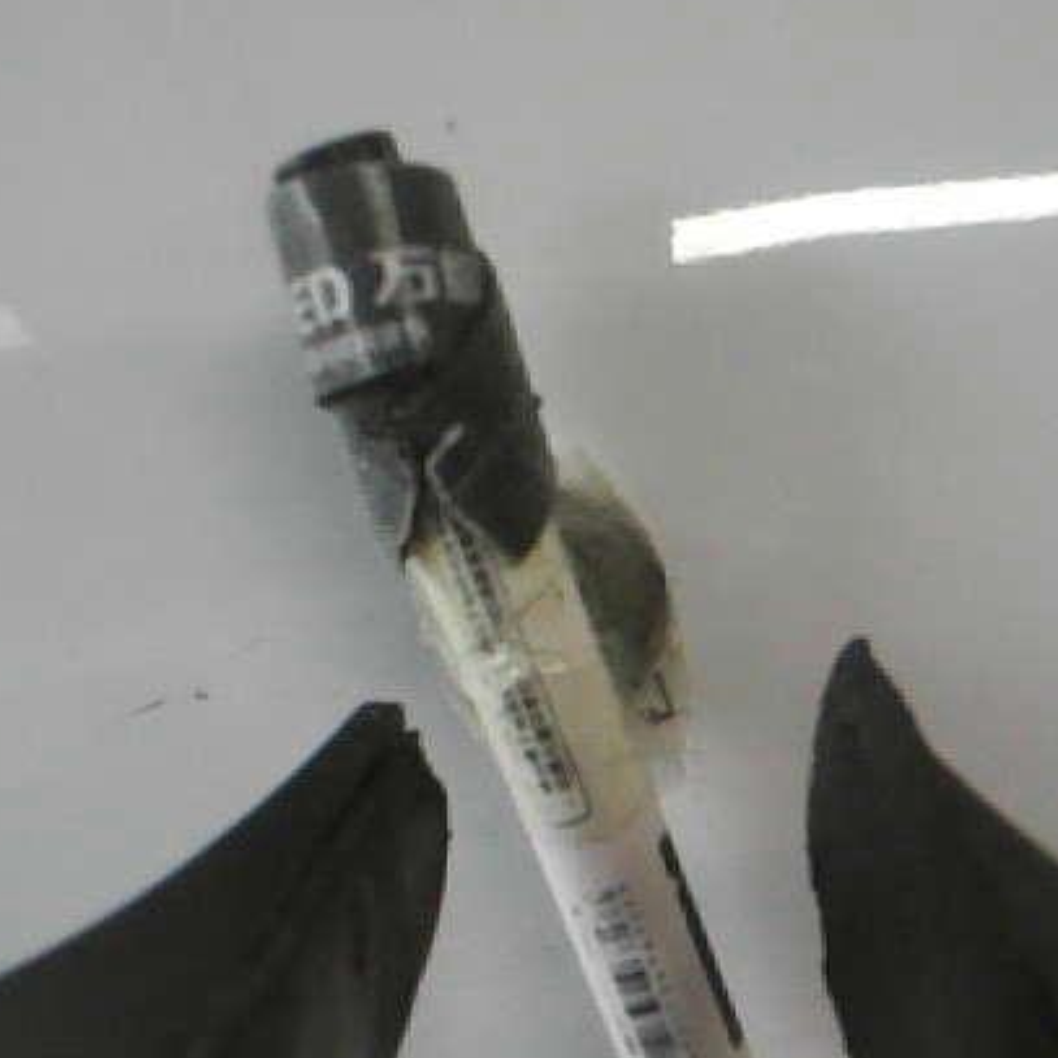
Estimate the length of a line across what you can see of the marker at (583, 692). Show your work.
Real size: about 10.9 cm
Edge pixels: (332, 142), (742, 1038)
Size in the image = sqrt((742 - 332)^2 + (1038 - 142)^2) = 985 px
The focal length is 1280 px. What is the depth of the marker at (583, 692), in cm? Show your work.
Distance from the camera = focal length * real size / size in the image = 1280 * 10.9 / 985 = 14.2 cm
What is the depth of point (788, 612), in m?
0.158
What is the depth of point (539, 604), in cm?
13.2
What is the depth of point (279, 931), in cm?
7.4
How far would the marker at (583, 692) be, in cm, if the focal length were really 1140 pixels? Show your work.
Distance from the camera = focal length * real size / size in the image = 1140 * 10.9 / 985 = 12.6 cm
